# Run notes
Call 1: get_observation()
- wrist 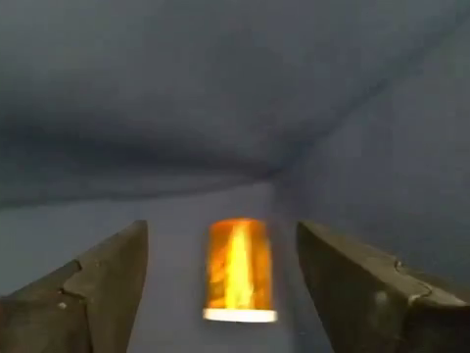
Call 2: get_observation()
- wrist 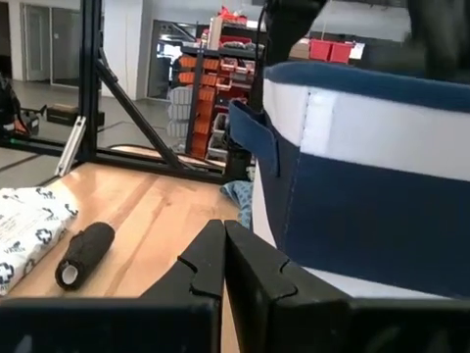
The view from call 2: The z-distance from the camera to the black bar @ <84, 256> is 0.370 m.
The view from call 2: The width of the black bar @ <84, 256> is 0.042 m.
